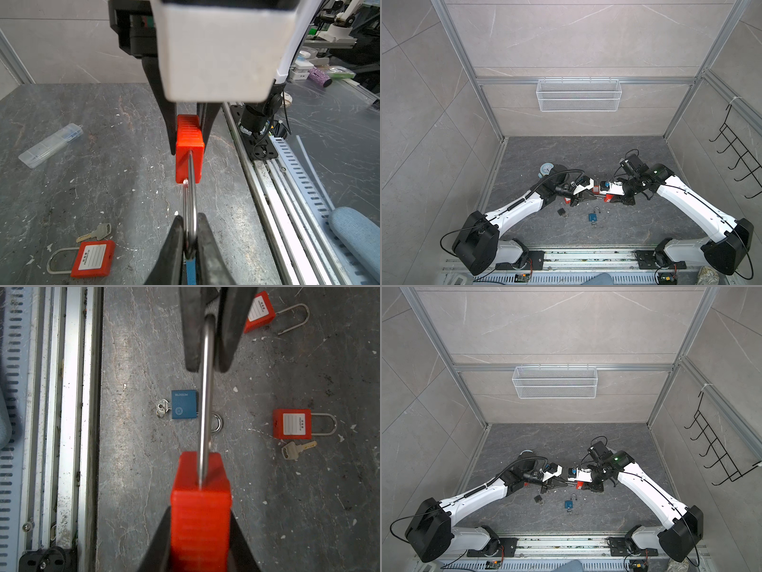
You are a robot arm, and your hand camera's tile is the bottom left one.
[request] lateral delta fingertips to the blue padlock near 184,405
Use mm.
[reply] Left 16 millimetres.
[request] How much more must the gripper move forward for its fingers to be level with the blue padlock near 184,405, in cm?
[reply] 17.9 centimetres.
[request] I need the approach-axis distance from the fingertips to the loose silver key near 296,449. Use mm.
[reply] 161 millimetres.
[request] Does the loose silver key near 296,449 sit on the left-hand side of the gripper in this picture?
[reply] No.
